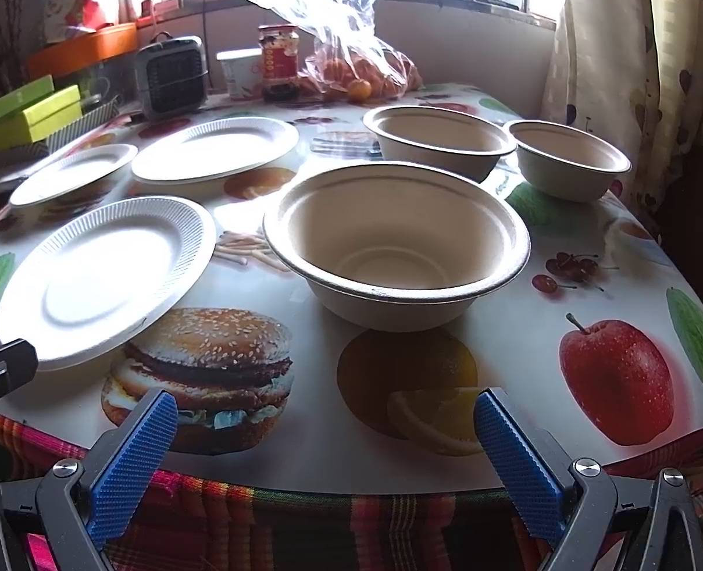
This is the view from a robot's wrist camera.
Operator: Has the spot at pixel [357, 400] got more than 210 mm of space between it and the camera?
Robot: nope
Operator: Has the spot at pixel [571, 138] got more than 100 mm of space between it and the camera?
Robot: yep
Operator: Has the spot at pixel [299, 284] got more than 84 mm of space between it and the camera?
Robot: yep
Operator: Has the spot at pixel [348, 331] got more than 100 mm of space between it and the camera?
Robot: yep
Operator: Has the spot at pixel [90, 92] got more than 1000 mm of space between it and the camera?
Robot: nope
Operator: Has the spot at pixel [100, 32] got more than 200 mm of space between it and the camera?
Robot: yep
